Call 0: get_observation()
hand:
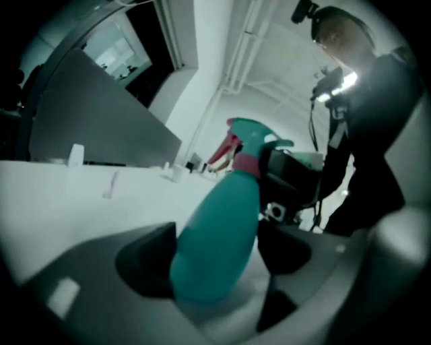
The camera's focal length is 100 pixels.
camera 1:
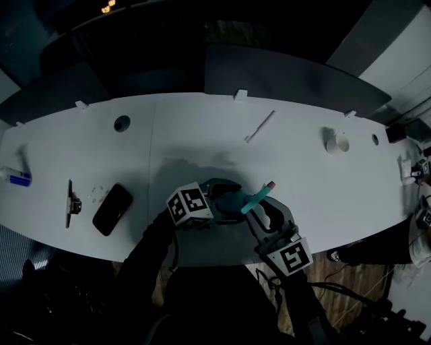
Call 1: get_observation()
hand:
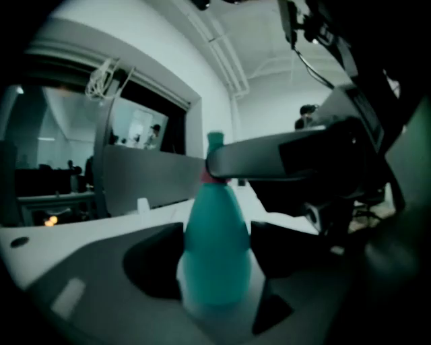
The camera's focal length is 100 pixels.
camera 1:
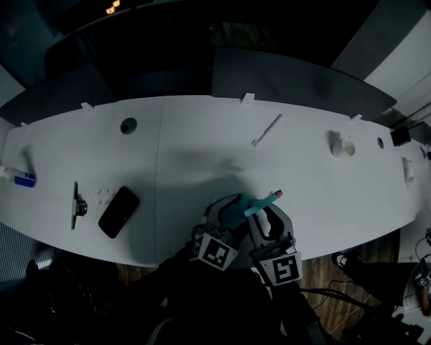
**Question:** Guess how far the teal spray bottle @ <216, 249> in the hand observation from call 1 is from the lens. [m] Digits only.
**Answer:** 0.07

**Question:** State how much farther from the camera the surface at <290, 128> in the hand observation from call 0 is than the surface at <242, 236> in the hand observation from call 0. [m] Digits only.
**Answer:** 2.24

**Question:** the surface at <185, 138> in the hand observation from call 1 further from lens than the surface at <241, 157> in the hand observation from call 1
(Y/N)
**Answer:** Y.

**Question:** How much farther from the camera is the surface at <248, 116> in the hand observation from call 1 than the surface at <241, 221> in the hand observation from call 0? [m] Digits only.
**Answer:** 2.05

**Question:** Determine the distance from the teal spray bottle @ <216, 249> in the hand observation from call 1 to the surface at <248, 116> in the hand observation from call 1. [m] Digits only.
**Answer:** 2.57

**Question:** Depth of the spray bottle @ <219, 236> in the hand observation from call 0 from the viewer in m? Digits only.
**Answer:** 0.06

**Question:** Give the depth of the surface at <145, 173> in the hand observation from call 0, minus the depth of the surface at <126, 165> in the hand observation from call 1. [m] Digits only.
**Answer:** 0.09

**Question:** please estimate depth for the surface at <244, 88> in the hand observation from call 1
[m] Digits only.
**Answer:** 1.90

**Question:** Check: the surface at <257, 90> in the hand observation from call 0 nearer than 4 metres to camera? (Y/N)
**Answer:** Y.

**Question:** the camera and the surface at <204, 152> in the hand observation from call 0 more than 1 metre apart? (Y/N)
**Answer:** Y.

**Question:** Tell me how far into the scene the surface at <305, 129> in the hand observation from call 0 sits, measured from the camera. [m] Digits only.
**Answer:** 2.34

